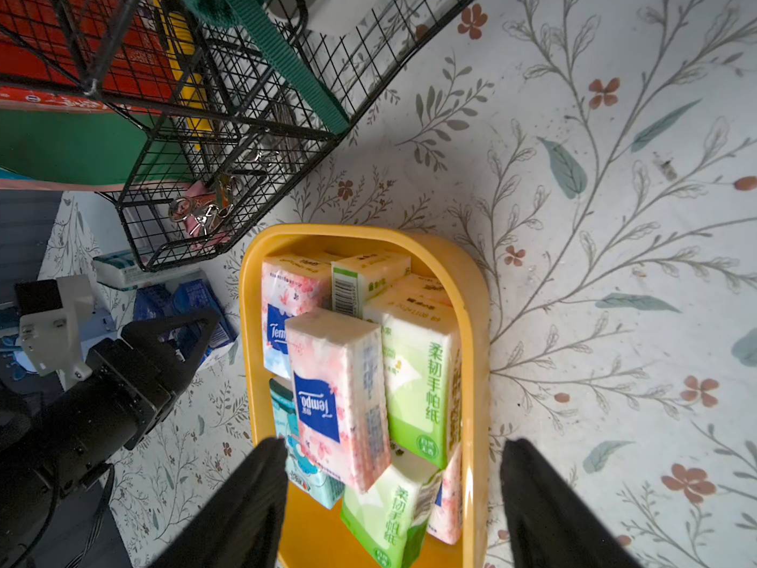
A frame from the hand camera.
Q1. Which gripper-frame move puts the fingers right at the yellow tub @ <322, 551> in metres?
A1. It's 0.058 metres to the left, 0.223 metres down and 0.086 metres forward.

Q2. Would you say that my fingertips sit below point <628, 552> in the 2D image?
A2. No.

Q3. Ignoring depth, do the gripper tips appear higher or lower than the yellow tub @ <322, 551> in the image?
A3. In the image, the gripper tips appear higher than the yellow tub @ <322, 551>.

